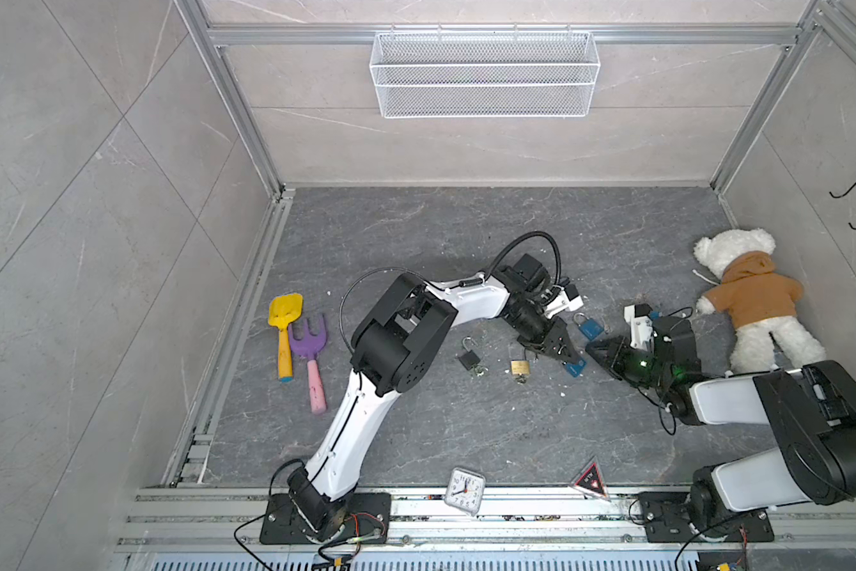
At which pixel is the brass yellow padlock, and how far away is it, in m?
(519, 367), 0.911 m
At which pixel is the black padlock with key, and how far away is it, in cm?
(470, 360), 91.7 cm
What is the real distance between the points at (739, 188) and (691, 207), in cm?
15.2
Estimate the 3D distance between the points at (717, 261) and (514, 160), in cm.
52.7
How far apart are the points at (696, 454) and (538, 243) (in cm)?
52.5
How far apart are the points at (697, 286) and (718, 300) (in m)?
0.078
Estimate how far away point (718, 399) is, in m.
0.628
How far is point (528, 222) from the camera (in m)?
1.161
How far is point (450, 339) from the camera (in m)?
0.956
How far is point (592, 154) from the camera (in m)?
1.200
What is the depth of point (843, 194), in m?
0.840
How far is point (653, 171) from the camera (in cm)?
124.4
